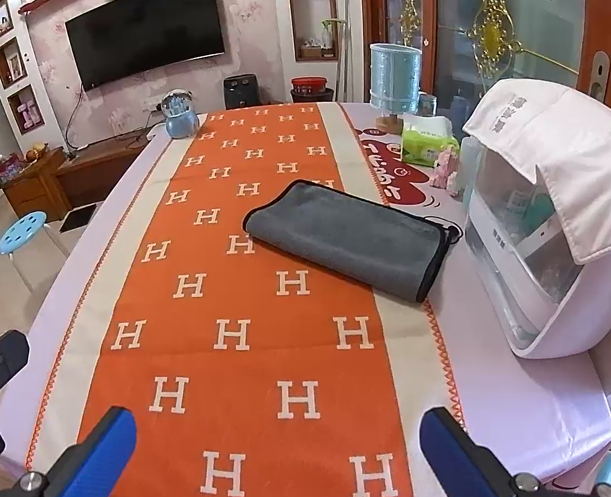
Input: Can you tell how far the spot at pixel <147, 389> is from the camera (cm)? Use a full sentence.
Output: From the lens, the spot at pixel <147, 389> is about 34.2 cm away.
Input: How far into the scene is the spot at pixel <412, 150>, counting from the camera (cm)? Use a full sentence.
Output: From the viewpoint of this photo, the spot at pixel <412, 150> is 72.6 cm away.
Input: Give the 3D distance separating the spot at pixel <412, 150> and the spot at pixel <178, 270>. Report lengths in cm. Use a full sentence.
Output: The Euclidean distance from the spot at pixel <412, 150> to the spot at pixel <178, 270> measures 56.0 cm.
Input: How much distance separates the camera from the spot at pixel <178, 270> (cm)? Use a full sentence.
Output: Looking through the camera, the spot at pixel <178, 270> is about 49.7 cm away.
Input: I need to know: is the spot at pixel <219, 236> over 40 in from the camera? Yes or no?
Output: no
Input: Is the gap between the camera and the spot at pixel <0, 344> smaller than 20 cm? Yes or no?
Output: yes
